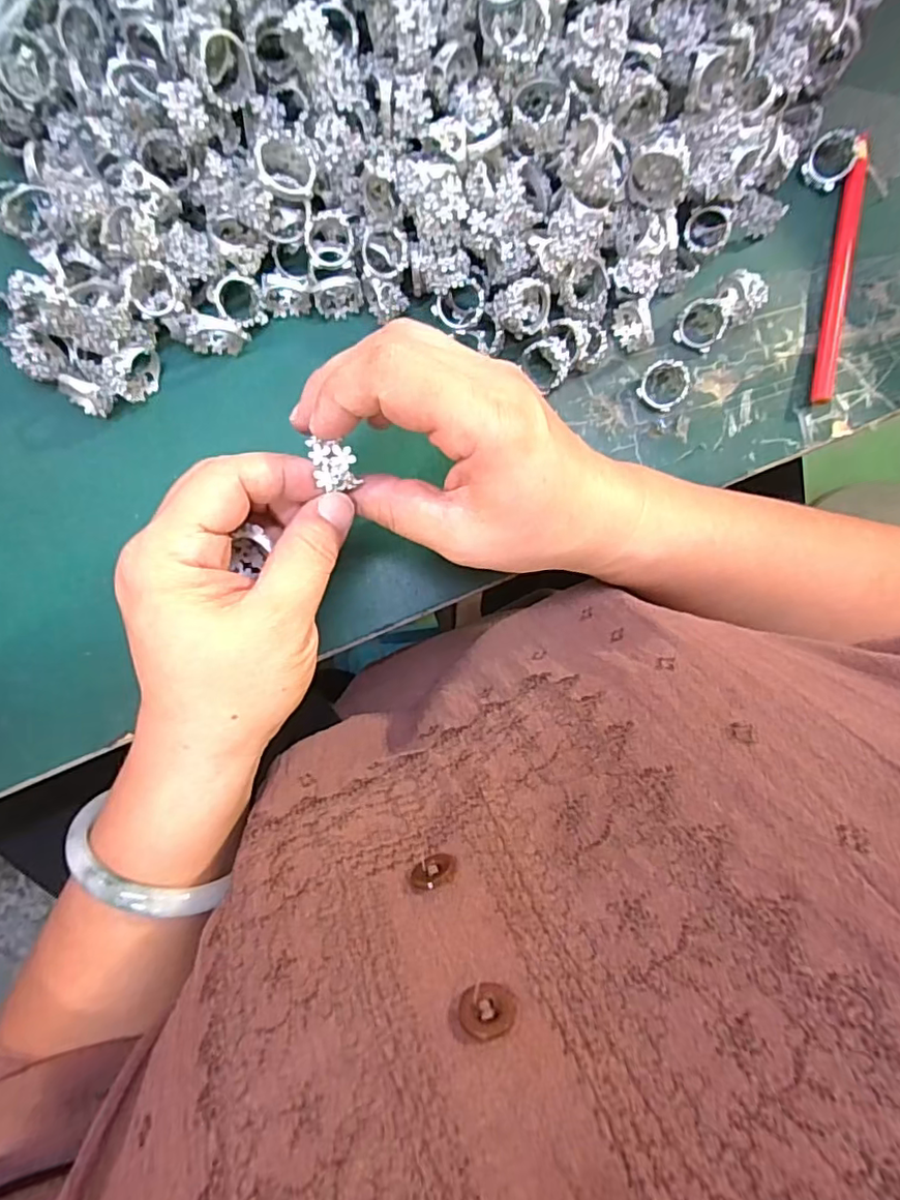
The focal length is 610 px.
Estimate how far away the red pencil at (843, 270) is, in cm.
31.0
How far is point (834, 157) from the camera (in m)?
0.307
